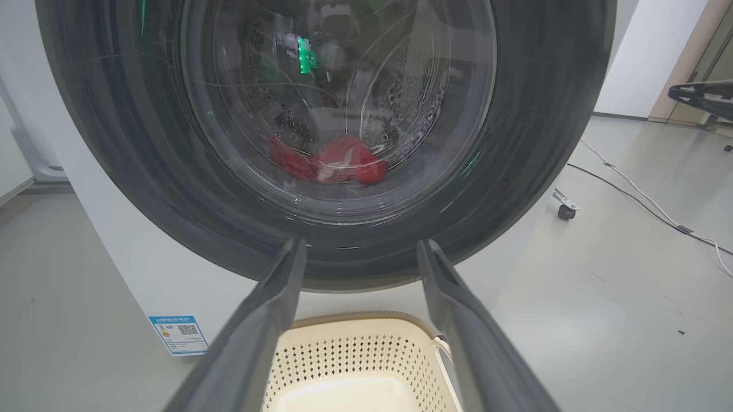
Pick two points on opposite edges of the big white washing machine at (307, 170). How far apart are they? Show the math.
True size: about 49.4 cm
Edge pixels: (64, 170), (559, 170)
Apparent size = 559 - 64 = 495 px
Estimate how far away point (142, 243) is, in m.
0.317
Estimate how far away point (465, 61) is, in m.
0.276
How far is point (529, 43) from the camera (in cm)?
23.3
